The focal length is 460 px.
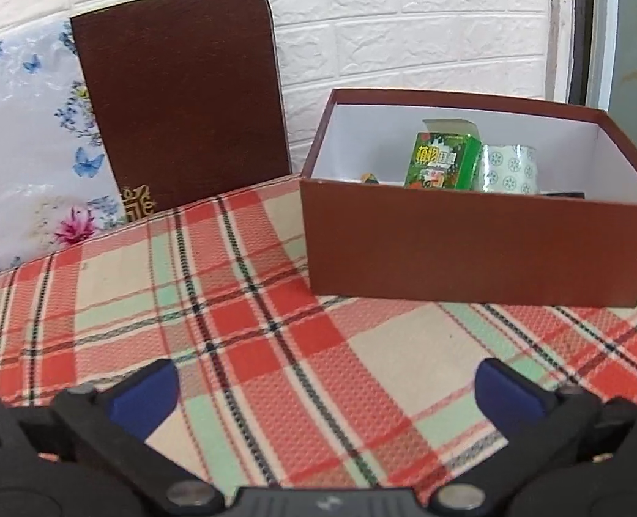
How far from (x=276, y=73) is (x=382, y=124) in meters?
0.140

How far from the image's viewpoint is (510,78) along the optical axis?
0.648 meters

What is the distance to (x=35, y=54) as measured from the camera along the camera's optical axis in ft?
1.205

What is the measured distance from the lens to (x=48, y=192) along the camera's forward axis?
1.454 feet

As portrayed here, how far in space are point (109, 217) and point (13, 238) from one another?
125mm

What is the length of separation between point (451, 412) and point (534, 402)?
0.187 m

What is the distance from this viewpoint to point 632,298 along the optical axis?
314 millimetres

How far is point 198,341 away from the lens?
1.115ft

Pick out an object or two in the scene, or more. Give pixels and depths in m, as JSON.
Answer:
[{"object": "brown lid", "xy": [182, 99], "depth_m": 0.459}, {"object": "green carton", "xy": [440, 160], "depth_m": 0.369}, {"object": "brown cardboard box", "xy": [485, 252], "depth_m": 0.307}]

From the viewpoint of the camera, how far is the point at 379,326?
0.335 metres

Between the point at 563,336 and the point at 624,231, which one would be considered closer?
the point at 624,231

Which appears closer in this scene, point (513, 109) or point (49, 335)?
point (49, 335)

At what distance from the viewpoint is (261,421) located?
27.7 cm

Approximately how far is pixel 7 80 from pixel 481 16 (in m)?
0.619

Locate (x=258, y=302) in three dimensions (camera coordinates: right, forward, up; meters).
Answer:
(-0.049, 0.369, -0.035)

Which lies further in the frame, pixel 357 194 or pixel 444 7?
pixel 444 7

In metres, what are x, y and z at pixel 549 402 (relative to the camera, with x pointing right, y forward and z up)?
(0.052, 0.089, -0.032)

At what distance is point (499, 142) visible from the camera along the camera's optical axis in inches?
17.13
